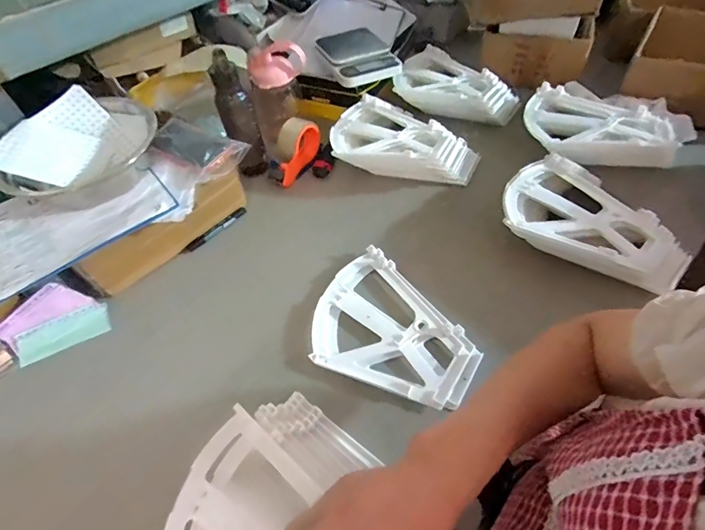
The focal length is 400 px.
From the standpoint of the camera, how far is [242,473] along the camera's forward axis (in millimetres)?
477

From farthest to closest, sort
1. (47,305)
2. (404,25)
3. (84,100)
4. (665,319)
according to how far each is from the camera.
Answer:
(404,25) → (84,100) → (47,305) → (665,319)

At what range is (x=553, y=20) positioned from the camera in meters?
0.882

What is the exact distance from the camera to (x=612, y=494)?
0.232 meters

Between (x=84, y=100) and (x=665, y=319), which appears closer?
(x=665, y=319)

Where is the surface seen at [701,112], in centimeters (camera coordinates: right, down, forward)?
(83.4, -36.4, 96.7)

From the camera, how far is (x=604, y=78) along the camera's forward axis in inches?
41.72

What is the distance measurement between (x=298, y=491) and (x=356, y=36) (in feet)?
3.222

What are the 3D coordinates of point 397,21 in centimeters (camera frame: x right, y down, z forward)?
(11.9, -63.7, 106.1)

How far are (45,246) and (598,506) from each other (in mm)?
737

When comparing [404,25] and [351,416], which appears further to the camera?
[404,25]

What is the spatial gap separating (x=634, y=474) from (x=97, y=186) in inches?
29.07

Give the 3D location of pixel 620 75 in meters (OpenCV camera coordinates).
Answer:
(0.677, -0.477, 1.019)

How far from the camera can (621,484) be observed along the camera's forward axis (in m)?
0.230

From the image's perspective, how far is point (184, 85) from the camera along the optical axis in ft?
2.999

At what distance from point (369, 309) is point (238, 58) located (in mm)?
735

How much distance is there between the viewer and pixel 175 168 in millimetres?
707

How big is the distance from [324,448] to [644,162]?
0.784m

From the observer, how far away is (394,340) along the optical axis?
60.8 centimetres

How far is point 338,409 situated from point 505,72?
0.976 metres

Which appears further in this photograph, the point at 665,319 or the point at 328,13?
the point at 328,13

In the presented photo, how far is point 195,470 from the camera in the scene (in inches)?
18.85

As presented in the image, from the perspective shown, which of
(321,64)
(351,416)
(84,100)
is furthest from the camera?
(321,64)
